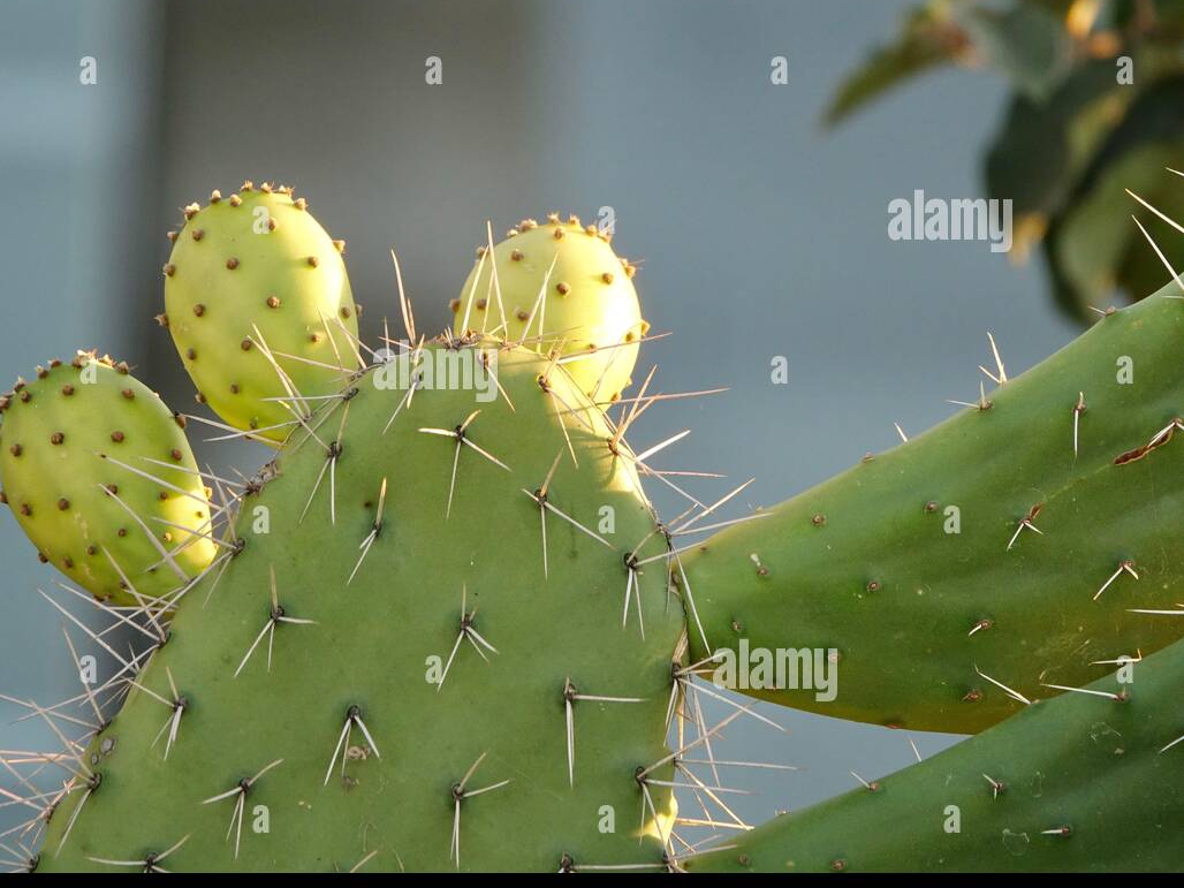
Q1. depth of the cactus pad at (405, 655)
Round it.
A1. 65 centimetres.

Q2. Estimate the distance between the camera and the yellow-green cactus fruit at (260, 309). Round it.
A2. 69 centimetres.

Q3. I want to know how far the spot at pixel (849, 589) is from the camera. Round it.
A3. 67 centimetres.

Q4. For this image, is the spot at pixel (191, 607) less than 30 centimetres away from the camera?
A4. No.

Q5. Please tell me the depth of the spot at pixel (121, 468) as seen from the camera. Round it.
A5. 69 centimetres.

Q6. how far the yellow-green cactus fruit at (260, 309) from the cactus pad at (405, 655)
Round it.
A6. 11 centimetres.

Q7. Could you estimate how far the spot at pixel (287, 796) is from the camera? Round it.
A7. 64 centimetres.

